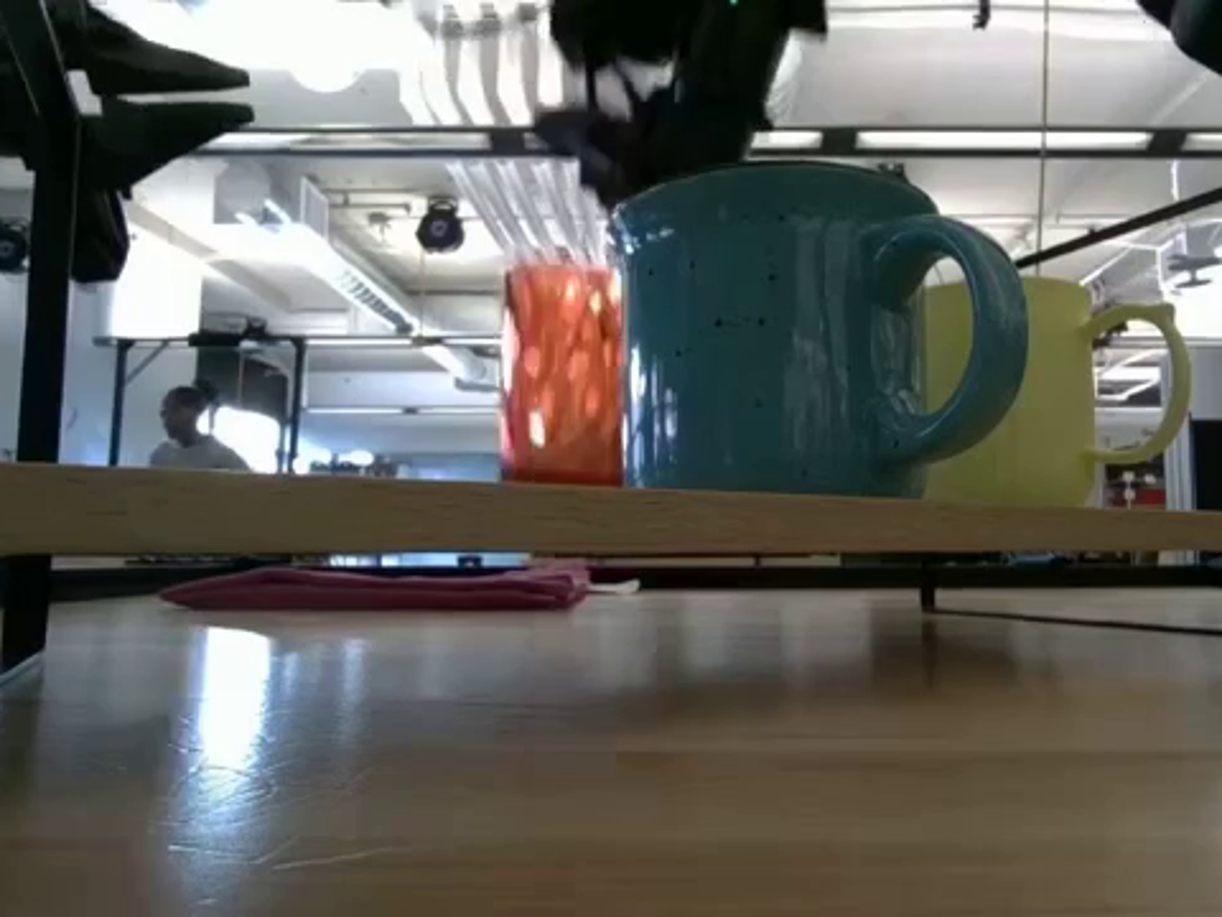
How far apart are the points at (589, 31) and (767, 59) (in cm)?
10.6
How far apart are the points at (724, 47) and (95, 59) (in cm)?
30.1
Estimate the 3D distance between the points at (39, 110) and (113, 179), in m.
0.045
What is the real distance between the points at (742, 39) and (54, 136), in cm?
35.5
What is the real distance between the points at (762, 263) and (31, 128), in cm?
38.4
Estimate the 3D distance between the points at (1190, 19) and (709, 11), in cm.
25.5
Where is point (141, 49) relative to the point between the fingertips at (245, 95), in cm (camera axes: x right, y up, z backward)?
-3.3, 0.7, 3.5
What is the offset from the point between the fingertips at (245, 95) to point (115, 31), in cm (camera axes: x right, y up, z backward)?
-4.1, 1.3, 4.1
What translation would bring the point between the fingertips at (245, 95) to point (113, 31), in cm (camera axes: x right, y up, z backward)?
-4.2, 1.3, 4.1
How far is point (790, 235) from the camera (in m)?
0.507
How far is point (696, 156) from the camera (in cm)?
44.4
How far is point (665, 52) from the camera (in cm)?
48.2
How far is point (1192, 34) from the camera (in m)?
0.443
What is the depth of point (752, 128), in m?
0.467
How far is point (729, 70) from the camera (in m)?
0.451
